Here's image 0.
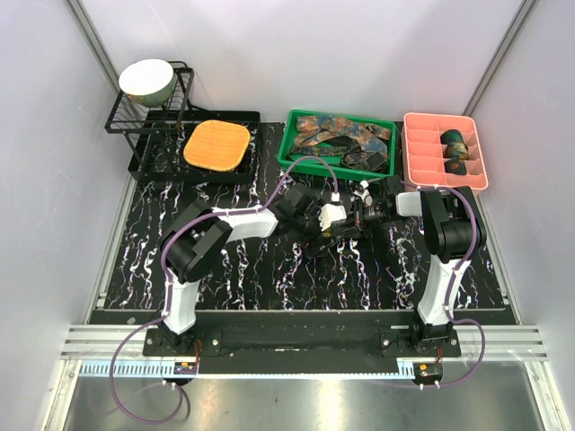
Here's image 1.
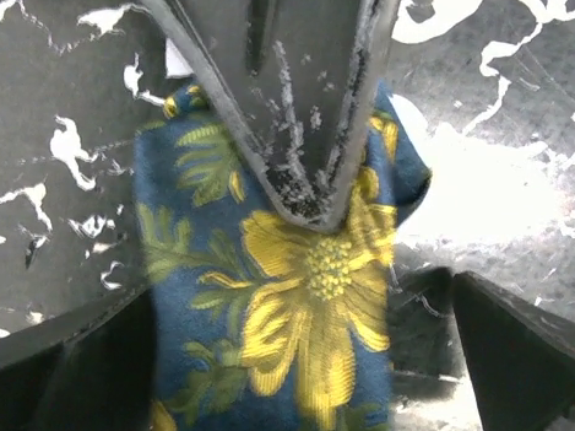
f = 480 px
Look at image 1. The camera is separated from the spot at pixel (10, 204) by 157 mm.
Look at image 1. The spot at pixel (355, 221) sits 98 mm from the camera.
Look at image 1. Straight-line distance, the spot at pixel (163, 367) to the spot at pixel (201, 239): 26 mm.
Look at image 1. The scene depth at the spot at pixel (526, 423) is 95 mm.
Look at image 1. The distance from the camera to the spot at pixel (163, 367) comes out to 94 mm.
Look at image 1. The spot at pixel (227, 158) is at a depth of 104 mm.
